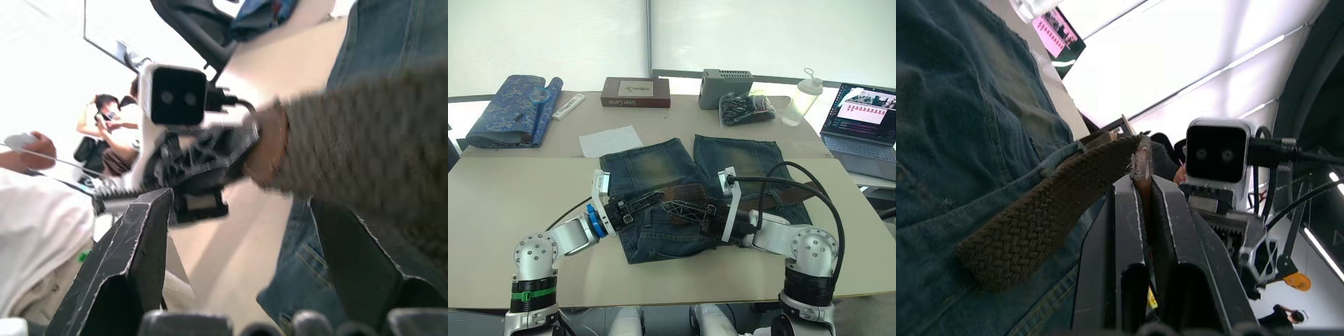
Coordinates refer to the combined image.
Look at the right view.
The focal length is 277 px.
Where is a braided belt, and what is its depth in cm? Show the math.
Pixel: (1047, 220)
Endpoints: (1038, 184), (1072, 227)
Size in pixels = √((1072 - 1038)² + (227 - 184)²) = 55 px
True size ≈ 3.3 cm
Depth = focal length × true size / size in pixels = 277 × 3.3 / 55 = 16.6 cm
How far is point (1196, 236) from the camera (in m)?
0.066
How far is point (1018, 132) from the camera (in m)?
0.293
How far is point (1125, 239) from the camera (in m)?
0.065
